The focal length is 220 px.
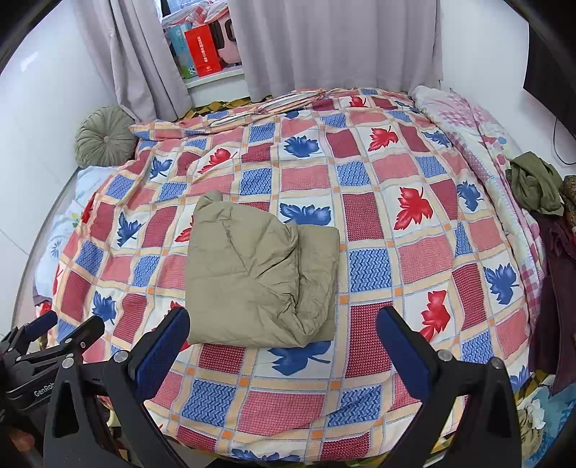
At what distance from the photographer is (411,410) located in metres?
0.27

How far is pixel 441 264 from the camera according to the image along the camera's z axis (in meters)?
0.41

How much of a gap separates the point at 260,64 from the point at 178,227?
827 mm

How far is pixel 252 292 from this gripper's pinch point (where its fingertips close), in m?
0.25

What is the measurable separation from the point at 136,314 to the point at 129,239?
26.7 cm

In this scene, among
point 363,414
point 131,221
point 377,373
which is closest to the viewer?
point 363,414

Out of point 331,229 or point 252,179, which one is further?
point 252,179

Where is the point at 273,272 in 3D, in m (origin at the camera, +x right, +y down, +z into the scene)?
(-0.015, 0.046, 0.388)

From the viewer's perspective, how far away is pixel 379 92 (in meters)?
0.83

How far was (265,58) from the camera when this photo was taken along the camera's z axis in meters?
0.74

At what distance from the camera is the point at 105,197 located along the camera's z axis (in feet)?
2.00

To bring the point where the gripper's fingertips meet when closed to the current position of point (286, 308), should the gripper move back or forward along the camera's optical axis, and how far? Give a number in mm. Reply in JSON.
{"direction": "forward", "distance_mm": 229}

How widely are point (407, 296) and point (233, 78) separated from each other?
4.147 ft

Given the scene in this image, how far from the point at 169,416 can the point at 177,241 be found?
0.46m

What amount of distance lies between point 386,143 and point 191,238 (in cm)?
66.7

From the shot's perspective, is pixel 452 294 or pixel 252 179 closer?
pixel 452 294

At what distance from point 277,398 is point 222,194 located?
1.814ft

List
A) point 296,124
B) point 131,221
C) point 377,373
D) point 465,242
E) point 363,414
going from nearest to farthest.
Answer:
point 363,414 → point 377,373 → point 465,242 → point 131,221 → point 296,124

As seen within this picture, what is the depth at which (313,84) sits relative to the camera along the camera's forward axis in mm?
846

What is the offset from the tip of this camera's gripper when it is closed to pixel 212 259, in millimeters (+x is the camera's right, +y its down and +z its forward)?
(-133, -12, 276)

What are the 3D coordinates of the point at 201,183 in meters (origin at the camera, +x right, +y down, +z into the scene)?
(-0.260, -0.203, 0.667)

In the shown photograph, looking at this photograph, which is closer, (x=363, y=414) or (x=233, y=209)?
(x=363, y=414)

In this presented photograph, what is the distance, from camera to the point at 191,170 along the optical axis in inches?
26.94

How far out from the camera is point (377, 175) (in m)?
0.59

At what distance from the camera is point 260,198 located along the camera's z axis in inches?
24.81

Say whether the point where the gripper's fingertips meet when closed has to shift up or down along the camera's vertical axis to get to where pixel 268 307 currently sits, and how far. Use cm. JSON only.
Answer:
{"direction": "down", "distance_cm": 6.4}

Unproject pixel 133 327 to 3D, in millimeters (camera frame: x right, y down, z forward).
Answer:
(-388, 211, 456)
